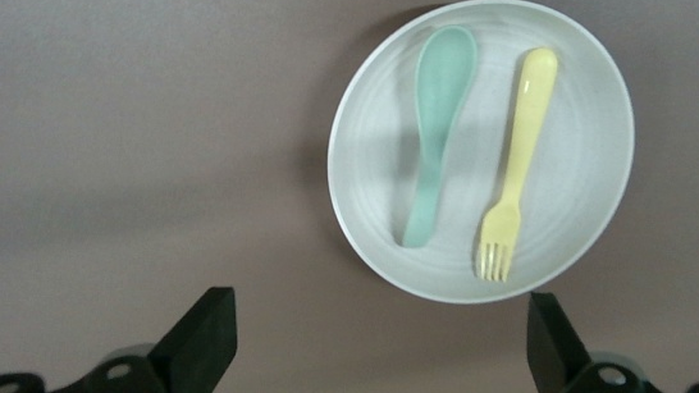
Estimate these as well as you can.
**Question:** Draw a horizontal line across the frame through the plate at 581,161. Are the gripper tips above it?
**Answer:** no

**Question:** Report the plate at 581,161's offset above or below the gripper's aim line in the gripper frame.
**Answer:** 0.026 m up

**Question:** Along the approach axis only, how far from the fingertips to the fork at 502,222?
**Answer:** 0.177 m

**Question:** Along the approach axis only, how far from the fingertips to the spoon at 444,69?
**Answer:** 0.142 m

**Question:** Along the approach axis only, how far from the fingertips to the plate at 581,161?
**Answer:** 0.182 m

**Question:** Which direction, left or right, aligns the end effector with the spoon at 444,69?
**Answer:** right

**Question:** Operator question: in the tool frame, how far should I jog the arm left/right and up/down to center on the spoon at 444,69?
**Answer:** 0.029 m right, 0.088 m up

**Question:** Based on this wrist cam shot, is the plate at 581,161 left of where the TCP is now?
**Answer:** no

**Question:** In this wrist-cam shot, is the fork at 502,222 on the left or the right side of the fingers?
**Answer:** right

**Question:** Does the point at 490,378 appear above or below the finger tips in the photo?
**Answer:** below

